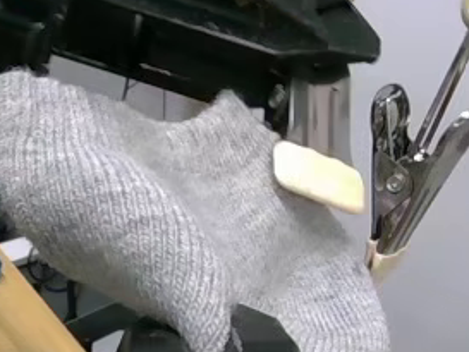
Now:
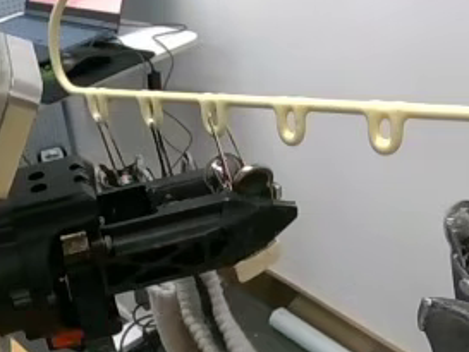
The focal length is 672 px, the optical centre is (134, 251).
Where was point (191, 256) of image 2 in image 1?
moved
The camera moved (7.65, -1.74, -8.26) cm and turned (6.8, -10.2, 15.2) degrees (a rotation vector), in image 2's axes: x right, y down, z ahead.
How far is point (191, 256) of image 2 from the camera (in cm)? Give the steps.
In image 1: it moved, so can't triangulate
Estimated depth ≈ 23.0 cm
